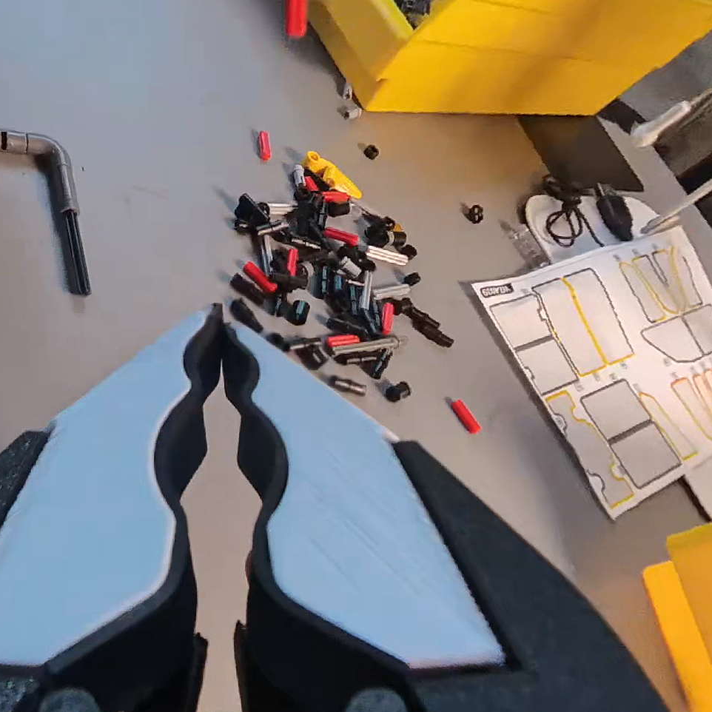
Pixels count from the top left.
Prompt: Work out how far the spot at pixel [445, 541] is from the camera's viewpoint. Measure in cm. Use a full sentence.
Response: The estimated depth of the spot at pixel [445, 541] from the camera is 8.1 cm.

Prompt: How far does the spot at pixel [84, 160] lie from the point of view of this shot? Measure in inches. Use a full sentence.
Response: Along the camera's viewing axis, the spot at pixel [84, 160] is 8.9 in out.

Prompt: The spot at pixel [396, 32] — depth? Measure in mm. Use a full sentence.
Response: Looking through the camera, the spot at pixel [396, 32] is about 312 mm away.

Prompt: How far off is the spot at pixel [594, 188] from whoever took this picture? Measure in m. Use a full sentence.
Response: The range from the camera to the spot at pixel [594, 188] is 0.472 m.

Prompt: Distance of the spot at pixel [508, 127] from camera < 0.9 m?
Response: Yes.

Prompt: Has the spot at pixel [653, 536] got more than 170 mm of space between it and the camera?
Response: Yes.

